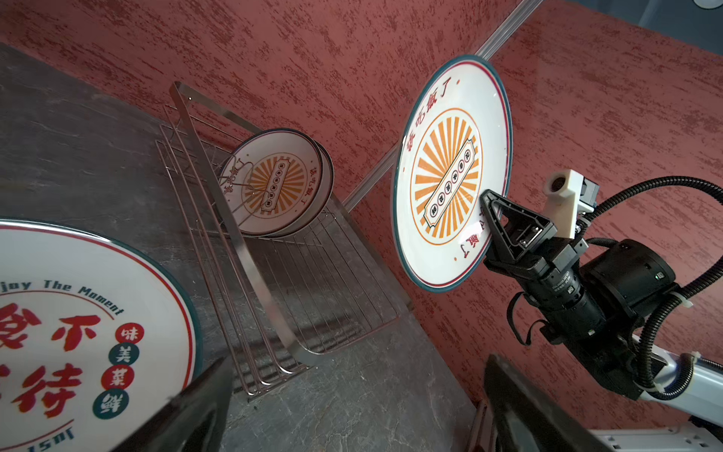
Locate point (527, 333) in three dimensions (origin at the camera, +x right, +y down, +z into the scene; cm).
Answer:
(45.0, 27.0, 67.5)

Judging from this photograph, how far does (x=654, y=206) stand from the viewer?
0.599 m

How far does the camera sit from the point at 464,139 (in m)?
0.250

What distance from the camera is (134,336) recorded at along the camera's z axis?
0.212 meters

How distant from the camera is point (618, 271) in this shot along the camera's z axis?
286 mm

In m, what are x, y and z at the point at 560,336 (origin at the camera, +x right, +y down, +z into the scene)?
(0.252, 0.131, 0.316)

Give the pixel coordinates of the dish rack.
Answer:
(242, 238)

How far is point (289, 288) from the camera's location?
1.378 feet

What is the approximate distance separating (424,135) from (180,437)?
0.204 metres

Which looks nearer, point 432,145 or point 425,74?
point 432,145

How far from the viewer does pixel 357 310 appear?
53.2 cm

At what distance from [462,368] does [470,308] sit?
163mm

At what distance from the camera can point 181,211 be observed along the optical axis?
0.357 meters

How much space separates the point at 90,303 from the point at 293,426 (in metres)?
0.215

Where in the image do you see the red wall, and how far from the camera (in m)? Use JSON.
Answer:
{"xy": [352, 58], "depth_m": 0.620}

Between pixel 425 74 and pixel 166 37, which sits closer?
pixel 166 37

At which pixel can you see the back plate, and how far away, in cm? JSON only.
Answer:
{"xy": [330, 176], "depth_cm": 40.7}

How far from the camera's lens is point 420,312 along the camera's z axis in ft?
2.703

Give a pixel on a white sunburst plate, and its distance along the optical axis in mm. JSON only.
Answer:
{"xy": [450, 171], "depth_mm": 244}

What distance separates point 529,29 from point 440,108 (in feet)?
3.024

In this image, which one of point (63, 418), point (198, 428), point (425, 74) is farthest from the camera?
point (425, 74)
